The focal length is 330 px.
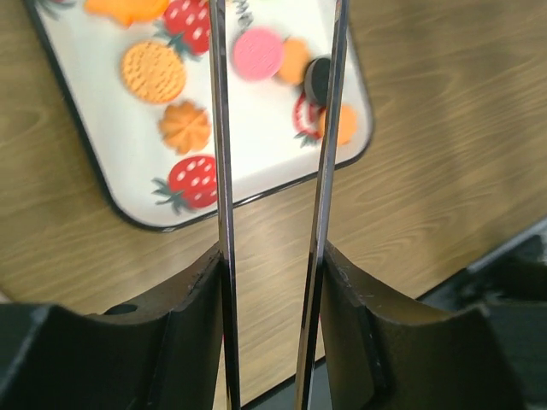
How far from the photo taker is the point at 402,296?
0.281ft

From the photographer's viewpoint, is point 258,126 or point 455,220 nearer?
point 258,126

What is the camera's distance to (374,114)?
37.4 centimetres

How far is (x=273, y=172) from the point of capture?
0.318m

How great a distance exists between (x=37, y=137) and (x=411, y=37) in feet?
1.304

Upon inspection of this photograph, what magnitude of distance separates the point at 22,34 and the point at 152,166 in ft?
0.412

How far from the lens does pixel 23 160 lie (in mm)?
239

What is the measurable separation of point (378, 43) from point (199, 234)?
286mm

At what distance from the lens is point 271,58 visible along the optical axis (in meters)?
0.296

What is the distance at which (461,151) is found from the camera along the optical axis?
439mm

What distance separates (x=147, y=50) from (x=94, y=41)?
39 millimetres

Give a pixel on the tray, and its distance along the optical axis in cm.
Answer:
(111, 171), 25.7 cm

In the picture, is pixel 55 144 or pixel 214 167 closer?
pixel 55 144

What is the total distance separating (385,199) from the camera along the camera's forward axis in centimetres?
38.6

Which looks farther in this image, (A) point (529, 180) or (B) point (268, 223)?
(A) point (529, 180)

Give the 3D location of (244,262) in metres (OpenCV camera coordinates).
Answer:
(-0.030, 0.052, 0.316)

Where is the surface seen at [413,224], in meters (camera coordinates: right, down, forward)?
(0.167, 0.020, 0.407)

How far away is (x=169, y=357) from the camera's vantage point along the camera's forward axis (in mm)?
67

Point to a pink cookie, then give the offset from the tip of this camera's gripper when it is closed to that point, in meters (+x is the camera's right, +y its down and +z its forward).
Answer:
(256, 53), offset (-0.016, -0.154, 0.145)
